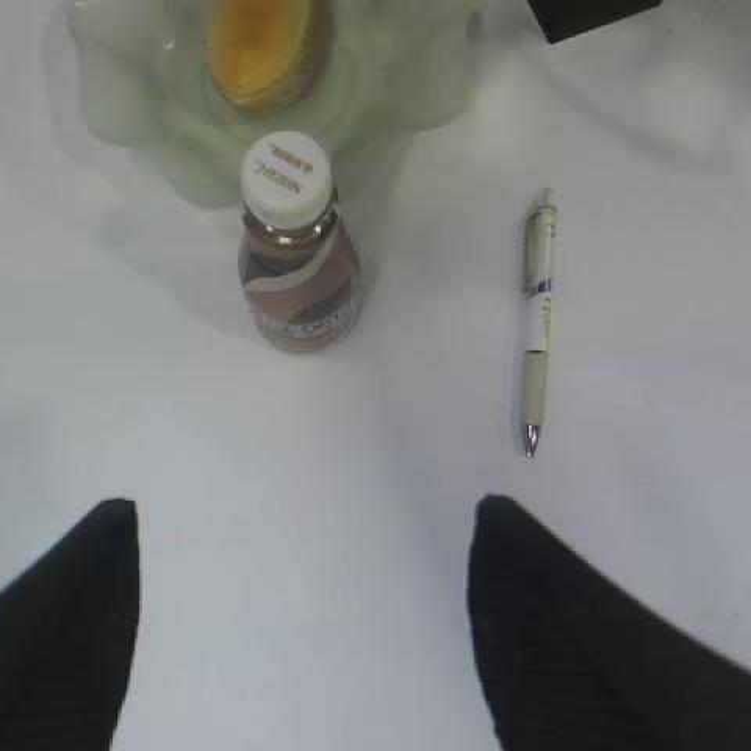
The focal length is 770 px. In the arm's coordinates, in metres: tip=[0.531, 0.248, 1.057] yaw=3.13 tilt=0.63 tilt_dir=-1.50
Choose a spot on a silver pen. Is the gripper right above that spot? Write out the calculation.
Silver pen: at (540, 227)
Spot straight below the gripper: (326, 555)
Offset right in the picture ~ 0.117 m
Offset up in the picture ~ 0.174 m
Picture right, in the arm's axes = (cos(yaw), sin(yaw)) = (cos(3.13), sin(3.13)) = (-1.000, 0.012)
Picture up, in the arm's axes = (-sin(yaw), cos(yaw)) = (-0.012, -1.000)
Move = offset right * picture right + offset up * picture up = 0.117 * (-1.000, 0.012) + 0.174 * (-0.012, -1.000) = (-0.119, -0.173) m
Target = tip + move = (0.531, 0.248) + (-0.119, -0.173) = (0.412, 0.075) m
Length of the move = sqrt((-0.119)**2 + (-0.173)**2) = 0.210 m
Lined up (within 0.02 m)? 0.210 >= 0.02, so no
